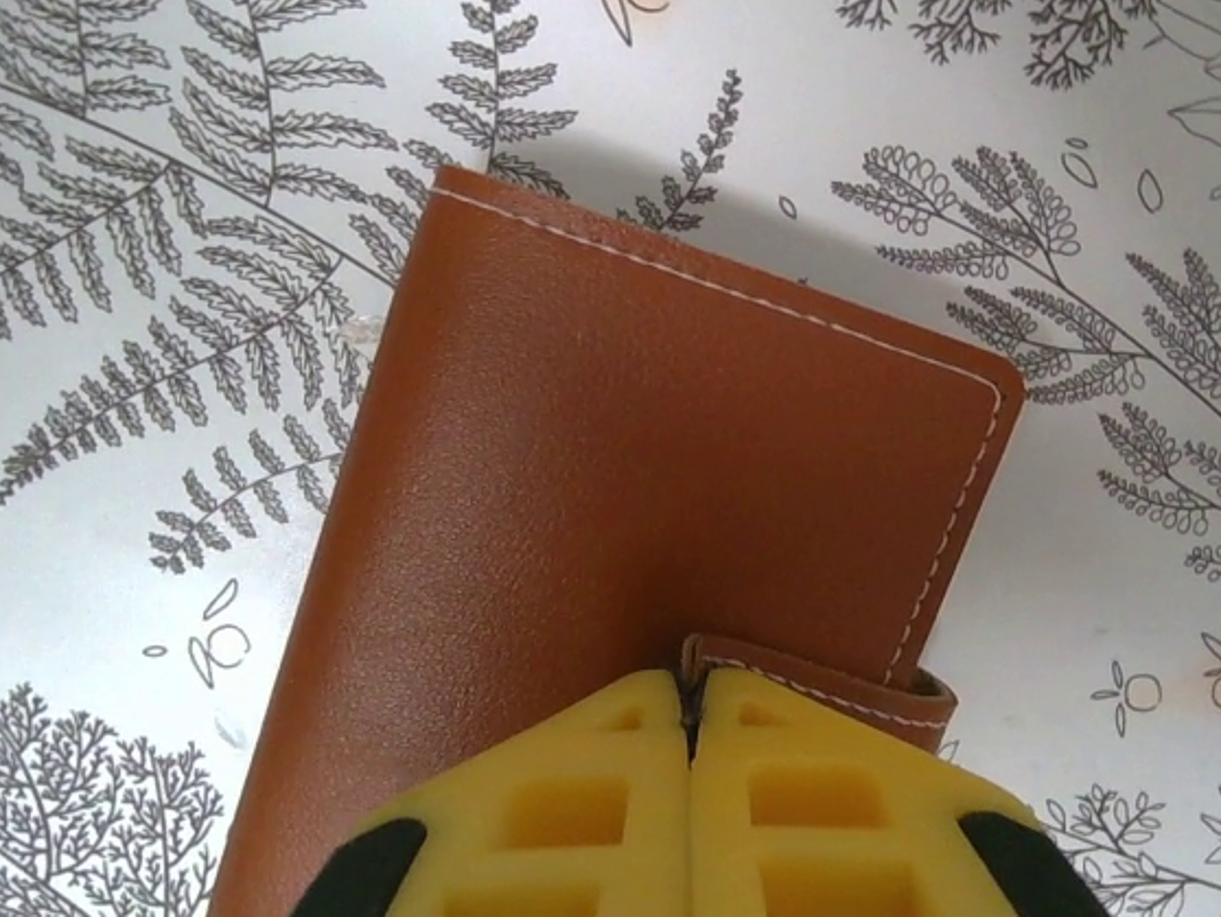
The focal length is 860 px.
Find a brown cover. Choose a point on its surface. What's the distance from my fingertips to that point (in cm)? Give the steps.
Where the fingertips would meet: pixel (689, 716), depth ≈ 9.3 cm
Brown cover: pixel (631, 445), depth ≈ 9.8 cm
Ahead = object depth - fingertip depth = 9.8 - 9.3 = 0.5 cm
Right of the fingertips ≈ -0.7 cm
Down from the fingertips ≈ -2.9 cm
Total distance = √(ahead² + right² + down²) = √(0.5² + (-0.7)² + (-2.9)²) = 3.0 cm
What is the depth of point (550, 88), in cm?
10.9
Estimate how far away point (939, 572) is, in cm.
10.1
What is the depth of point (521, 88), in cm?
10.9
